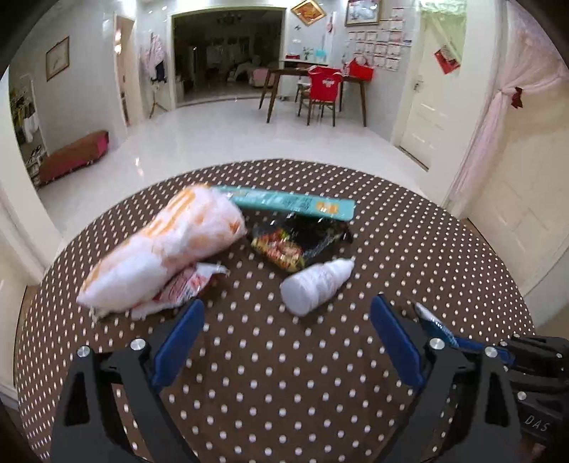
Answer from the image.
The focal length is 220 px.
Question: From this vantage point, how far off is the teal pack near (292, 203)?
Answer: The distance between the lens and the teal pack near (292, 203) is 18.1 centimetres.

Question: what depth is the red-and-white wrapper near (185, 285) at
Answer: The red-and-white wrapper near (185, 285) sits 13.2 centimetres from the camera.

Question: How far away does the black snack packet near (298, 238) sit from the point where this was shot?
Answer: The black snack packet near (298, 238) is at a depth of 17.2 centimetres.

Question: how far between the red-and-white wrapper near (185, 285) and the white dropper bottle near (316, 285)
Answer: A string stretched from the red-and-white wrapper near (185, 285) to the white dropper bottle near (316, 285) would measure 8.5 centimetres.

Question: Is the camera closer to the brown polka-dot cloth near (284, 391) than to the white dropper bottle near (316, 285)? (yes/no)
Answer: Yes

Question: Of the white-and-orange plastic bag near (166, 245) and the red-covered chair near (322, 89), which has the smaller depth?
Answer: Of the white-and-orange plastic bag near (166, 245) and the red-covered chair near (322, 89), the shallower in depth is the white-and-orange plastic bag.

